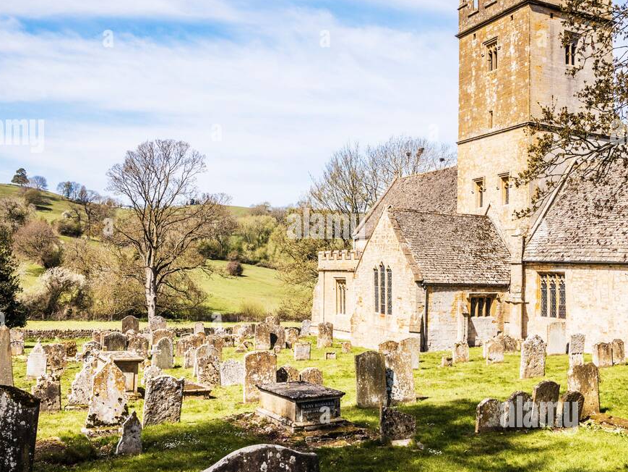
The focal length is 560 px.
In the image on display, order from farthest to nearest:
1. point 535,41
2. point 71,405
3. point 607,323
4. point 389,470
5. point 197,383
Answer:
point 535,41
point 607,323
point 197,383
point 71,405
point 389,470

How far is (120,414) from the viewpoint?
11573 mm

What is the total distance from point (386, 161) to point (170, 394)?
118 feet

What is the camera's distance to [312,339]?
28978mm

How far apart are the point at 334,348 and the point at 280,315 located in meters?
16.7

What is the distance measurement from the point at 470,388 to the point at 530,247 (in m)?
11.3

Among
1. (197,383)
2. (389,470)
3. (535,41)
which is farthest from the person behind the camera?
(535,41)

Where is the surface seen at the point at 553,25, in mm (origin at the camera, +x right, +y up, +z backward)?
(11073, 9646, -26142)

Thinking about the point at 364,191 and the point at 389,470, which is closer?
the point at 389,470

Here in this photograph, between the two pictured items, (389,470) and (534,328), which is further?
(534,328)

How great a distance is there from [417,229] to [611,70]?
15.7 m

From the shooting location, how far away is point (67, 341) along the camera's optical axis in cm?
2798

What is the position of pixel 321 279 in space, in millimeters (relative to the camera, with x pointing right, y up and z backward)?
(482, -2595, -32913)

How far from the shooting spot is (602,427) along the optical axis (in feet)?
36.2

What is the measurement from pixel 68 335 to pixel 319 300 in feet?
45.3

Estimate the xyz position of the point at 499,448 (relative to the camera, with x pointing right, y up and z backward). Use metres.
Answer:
(3.33, -3.82, -9.89)

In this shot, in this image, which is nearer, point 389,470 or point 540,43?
point 389,470

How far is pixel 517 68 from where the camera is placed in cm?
2601

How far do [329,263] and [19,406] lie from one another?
25.5 meters

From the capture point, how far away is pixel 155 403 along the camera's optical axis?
1185cm

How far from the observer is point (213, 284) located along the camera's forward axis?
163 ft

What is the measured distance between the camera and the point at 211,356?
16626 mm

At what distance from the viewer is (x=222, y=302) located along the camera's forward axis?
44.6 metres
